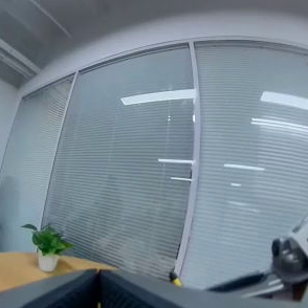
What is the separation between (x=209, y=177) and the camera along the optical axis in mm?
885

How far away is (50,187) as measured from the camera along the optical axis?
3.539ft

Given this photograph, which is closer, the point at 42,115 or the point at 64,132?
the point at 64,132

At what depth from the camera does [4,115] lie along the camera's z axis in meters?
1.648

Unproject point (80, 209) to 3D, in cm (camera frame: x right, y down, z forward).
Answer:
(-49.4, 37.5, 95.7)

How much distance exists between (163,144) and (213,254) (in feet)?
2.173

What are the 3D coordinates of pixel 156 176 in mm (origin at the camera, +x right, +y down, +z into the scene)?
(17, 128, 936)

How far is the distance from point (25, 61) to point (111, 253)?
2.524 m

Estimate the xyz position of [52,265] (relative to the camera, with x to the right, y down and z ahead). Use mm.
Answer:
(-409, 479, 465)

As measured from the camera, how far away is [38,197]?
3.525ft

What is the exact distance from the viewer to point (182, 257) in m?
0.730

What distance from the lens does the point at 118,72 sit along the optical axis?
4.380 ft

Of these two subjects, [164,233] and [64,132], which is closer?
[164,233]

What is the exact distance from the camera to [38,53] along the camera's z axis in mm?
2069

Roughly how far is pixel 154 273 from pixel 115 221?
0.379m

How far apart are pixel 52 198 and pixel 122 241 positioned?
69.4cm

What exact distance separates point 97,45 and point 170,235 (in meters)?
1.911

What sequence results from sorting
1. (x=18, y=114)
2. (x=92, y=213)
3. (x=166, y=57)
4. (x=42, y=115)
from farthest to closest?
(x=18, y=114)
(x=42, y=115)
(x=166, y=57)
(x=92, y=213)

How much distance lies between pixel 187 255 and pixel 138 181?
498 millimetres

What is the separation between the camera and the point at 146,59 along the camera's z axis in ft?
4.266

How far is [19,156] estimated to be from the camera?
1.345m

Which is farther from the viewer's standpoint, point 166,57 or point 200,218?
point 166,57

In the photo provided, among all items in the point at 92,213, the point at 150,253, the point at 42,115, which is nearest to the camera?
the point at 150,253
